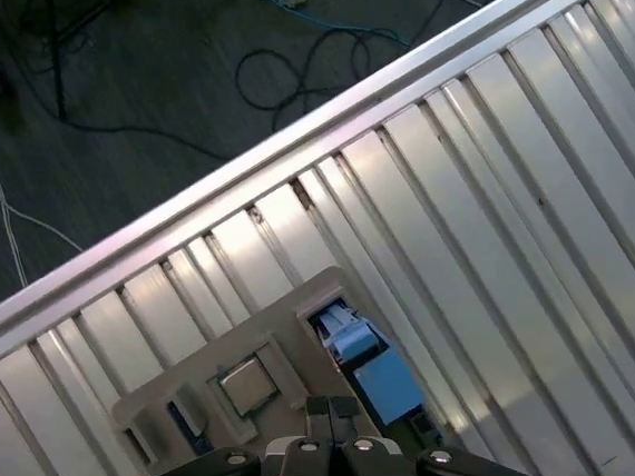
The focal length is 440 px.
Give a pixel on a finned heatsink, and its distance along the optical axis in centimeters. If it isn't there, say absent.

absent

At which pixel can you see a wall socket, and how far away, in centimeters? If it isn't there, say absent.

absent

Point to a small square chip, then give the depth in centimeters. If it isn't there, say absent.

(245, 386), 32 centimetres

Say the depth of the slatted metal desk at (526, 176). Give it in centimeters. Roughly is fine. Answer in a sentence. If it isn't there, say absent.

The depth of the slatted metal desk at (526, 176) is 36 centimetres.

